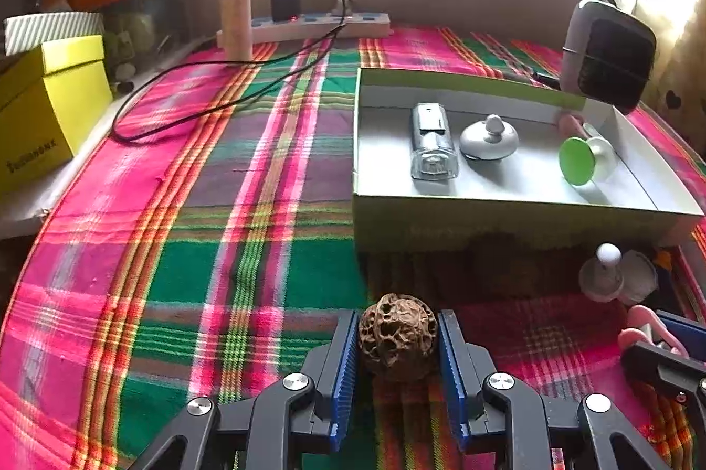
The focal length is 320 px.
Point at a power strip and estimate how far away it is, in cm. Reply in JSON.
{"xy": [307, 26], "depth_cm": 36.3}
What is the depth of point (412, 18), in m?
0.50
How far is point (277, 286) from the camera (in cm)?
13.7
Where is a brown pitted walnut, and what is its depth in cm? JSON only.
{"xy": [398, 329], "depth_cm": 10.3}
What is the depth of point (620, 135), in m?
0.24
